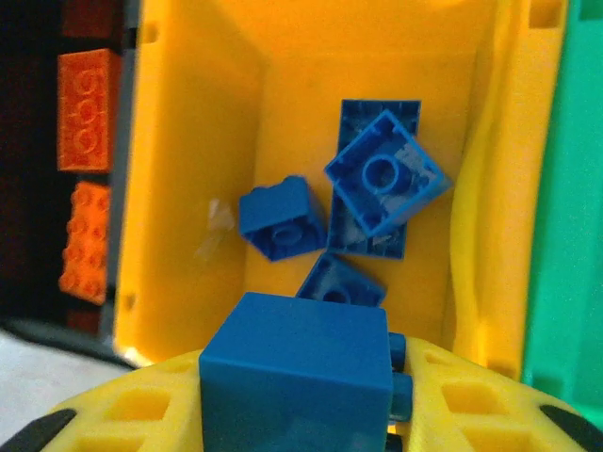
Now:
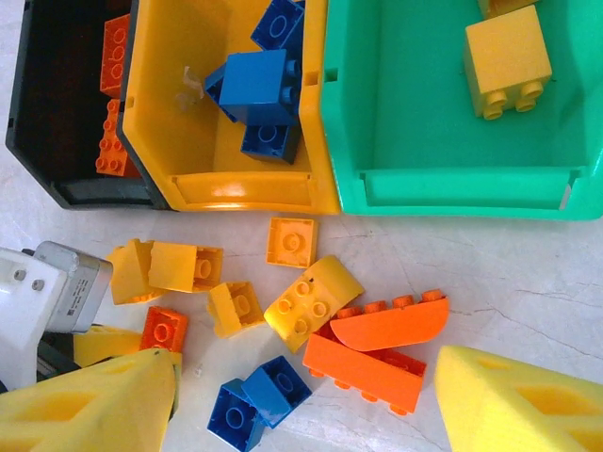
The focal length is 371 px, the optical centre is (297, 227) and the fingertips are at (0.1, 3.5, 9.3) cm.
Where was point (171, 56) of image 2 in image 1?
[190, 201]
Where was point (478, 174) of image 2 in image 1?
out of view
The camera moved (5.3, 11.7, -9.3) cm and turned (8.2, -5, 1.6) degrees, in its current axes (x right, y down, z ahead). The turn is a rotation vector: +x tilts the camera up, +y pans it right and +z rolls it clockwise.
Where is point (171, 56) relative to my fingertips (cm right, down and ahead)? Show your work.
Match in image 1: (190, 201)
Lens distortion: small
With the camera's turn undone = (190, 201) rotated by (-8.2, 5, -1.6) degrees = (224, 257)
Shift in y = 257 - 56 = 201 px
Pixels from centre = 257 - 227 = 30 px
Depth = (focal length · move down - pixels from centre · move ahead) / shift = (371 · 11.7 - 30 · (-9.3)) / 201 = (4340.7 - (-279)) / 201 = 4619.7 / 201 = 23.0 cm
Right of the camera = (x - centre x) · depth / focal length = (171 - 297) · 23.0 / 371 = -7.8 cm
Down from the camera = (y - centre y) · depth / focal length = (56 - 227) · 23.0 / 371 = -10.6 cm
Offset = (right, down, depth) - fingertips = (-7.8, -10.6, 23.0) - (0.1, 3.5, 9.3) = (-7.9, -14.1, 13.7) cm
If I closed now, would that point be between the fingertips? no
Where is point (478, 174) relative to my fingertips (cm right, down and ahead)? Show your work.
Match in image 1: out of view, so can't triangulate
Estimated depth ≈ 17.1 cm
Right of the camera = (x - centre x) · depth / focal length = (478 - 297) · 17.1 / 371 = 8.3 cm
Down from the camera = (y - centre y) · depth / focal length = (174 - 227) · 17.1 / 371 = -2.4 cm
Offset = (right, down, depth) - fingertips = (8.3, -2.4, 17.1) - (0.1, 3.5, 9.3) = (8.2, -5.9, 7.8) cm
If I closed now, would that point be between the fingertips? no
